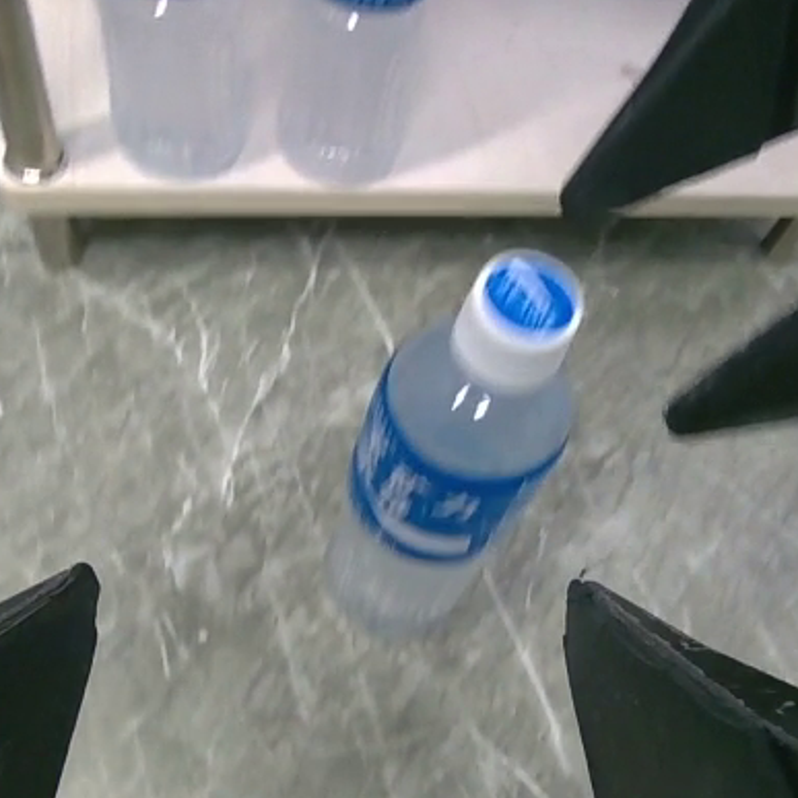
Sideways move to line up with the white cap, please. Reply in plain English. 5 cm right or so.
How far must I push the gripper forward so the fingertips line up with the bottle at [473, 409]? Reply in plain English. Close to 8 cm.
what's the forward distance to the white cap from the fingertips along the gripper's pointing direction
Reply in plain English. 9 cm from the fingertips.
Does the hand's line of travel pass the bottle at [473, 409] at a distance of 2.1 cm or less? no
